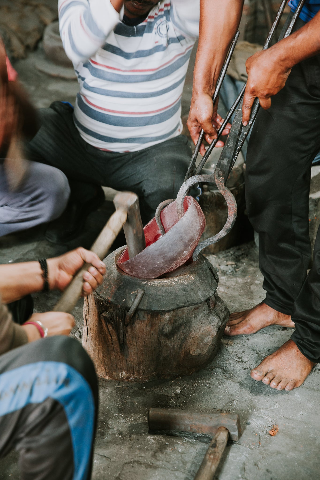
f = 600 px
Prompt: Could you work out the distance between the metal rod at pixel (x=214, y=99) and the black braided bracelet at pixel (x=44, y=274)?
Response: 74.7 cm

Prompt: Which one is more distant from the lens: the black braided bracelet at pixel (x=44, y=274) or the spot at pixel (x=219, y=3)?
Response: the spot at pixel (x=219, y=3)

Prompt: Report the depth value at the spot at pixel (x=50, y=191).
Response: 220.3 cm

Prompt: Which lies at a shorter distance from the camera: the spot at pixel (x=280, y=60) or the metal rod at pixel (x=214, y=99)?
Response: the spot at pixel (x=280, y=60)

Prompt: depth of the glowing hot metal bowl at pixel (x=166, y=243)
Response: 172.3 cm

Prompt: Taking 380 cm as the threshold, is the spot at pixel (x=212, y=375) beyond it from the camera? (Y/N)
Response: N

